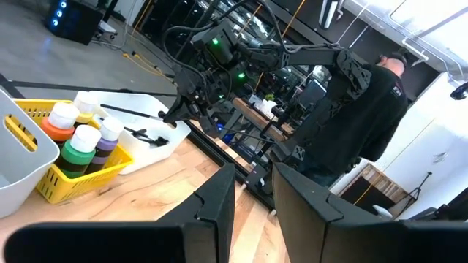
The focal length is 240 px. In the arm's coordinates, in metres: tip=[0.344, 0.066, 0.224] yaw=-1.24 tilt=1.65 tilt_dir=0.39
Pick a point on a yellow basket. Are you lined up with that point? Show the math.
Yellow basket: pixel (59, 188)
Where the gripper would land if lowered straight down: below the image
Gap right in the image ≈ -0.123 m
Gap up in the image ≈ 0.144 m
Image right, in the arm's axes = (cos(yaw), sin(yaw)) = (cos(-1.24), sin(-1.24)) = (0.325, -0.946)
Image up, in the arm's axes = (-sin(yaw), cos(yaw)) = (0.946, 0.325)
Move = gap right · image right + gap up · image up = -0.123 · (0.325, -0.946) + 0.144 · (0.946, 0.325) = (0.096, 0.163) m
Target = tip + move = (0.344, 0.066) + (0.096, 0.163) = (0.440, 0.229) m
Distance to move = √(0.096² + 0.163²) = 0.189 m
Lined up (within 0.02 m)? 0.189 ≥ 0.02, so no
